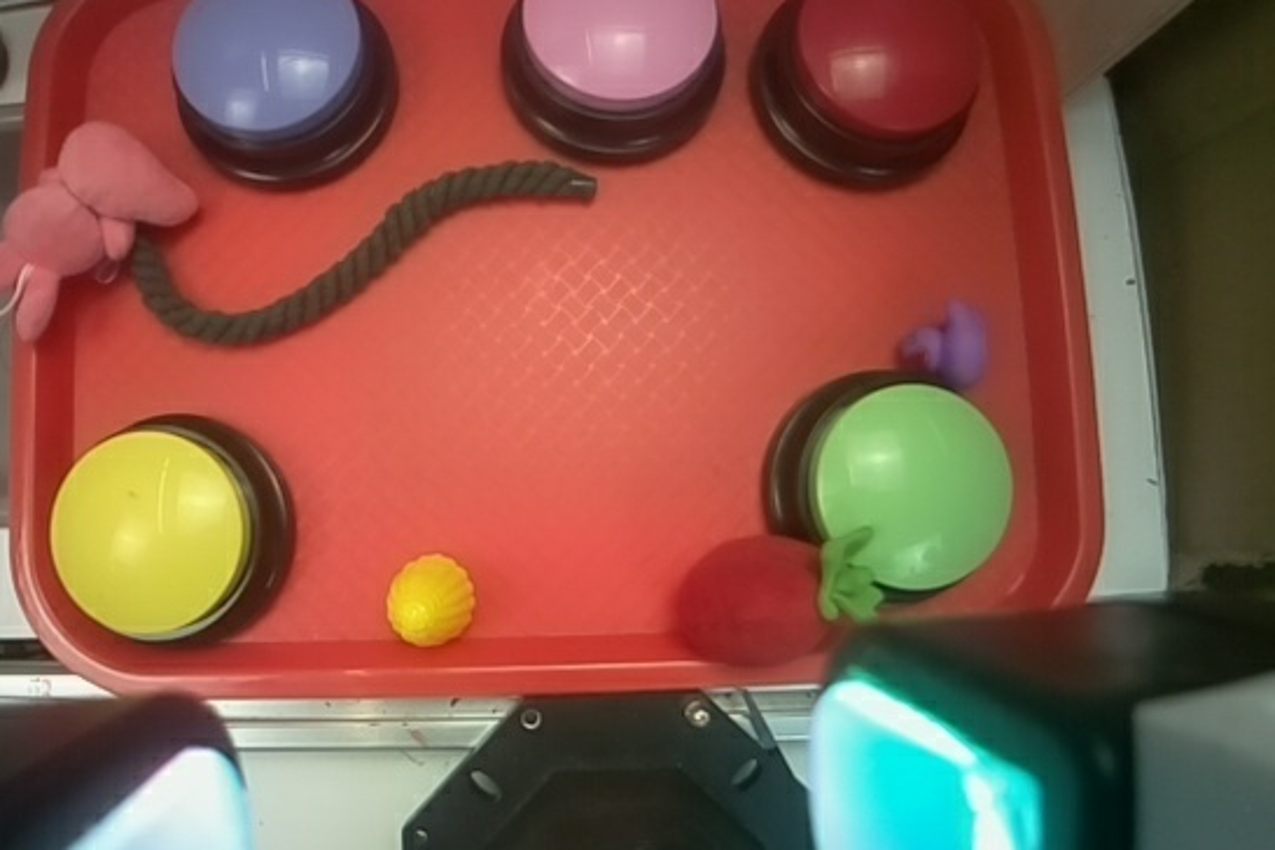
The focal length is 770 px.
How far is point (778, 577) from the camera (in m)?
0.259
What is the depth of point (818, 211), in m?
0.308
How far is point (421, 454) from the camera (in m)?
0.298
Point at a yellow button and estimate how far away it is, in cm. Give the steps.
Position in the image: (148, 514)
Edges: (150, 430), (150, 638)
Size in pixels = 638 − 430 = 208 px
Real size ≈ 7.3 cm
Distance from the camera = focal length × real size / size in pixels = 770 × 7.3 / 208 = 27.0 cm
